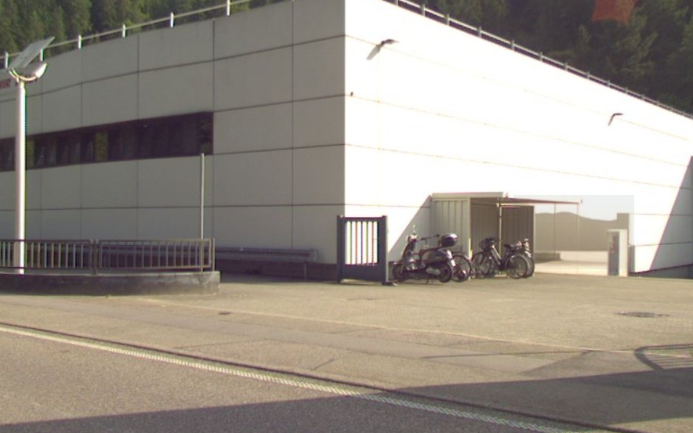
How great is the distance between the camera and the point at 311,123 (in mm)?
19906

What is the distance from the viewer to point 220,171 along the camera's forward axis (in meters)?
21.9

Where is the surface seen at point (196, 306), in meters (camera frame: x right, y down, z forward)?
(-2.34, 1.37, 12.08)

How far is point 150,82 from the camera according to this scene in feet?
76.6

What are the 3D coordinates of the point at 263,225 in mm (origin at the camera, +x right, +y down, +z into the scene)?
(-2229, 248, 20871)

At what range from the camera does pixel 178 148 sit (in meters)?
23.4

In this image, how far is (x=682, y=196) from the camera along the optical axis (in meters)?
43.6

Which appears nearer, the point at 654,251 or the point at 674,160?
the point at 654,251

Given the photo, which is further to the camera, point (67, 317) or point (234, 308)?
point (234, 308)

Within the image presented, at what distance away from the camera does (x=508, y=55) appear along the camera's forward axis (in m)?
26.8

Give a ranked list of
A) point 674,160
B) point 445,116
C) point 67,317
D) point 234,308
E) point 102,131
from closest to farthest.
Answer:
point 67,317 < point 234,308 < point 445,116 < point 102,131 < point 674,160

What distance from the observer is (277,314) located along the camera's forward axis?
1117 cm

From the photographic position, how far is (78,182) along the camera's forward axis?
83.6 feet

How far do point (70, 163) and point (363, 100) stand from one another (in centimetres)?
1225

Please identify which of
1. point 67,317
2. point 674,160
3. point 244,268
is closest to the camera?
point 67,317

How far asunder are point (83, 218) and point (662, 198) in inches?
1143

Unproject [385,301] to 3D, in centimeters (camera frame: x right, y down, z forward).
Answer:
(67, 147, 1423)

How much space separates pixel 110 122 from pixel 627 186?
77.7ft

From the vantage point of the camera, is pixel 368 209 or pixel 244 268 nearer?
pixel 368 209

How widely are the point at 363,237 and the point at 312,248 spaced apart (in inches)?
51.8

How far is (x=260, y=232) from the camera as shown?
21.0 metres

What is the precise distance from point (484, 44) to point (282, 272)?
1031 centimetres

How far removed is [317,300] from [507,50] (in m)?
15.9
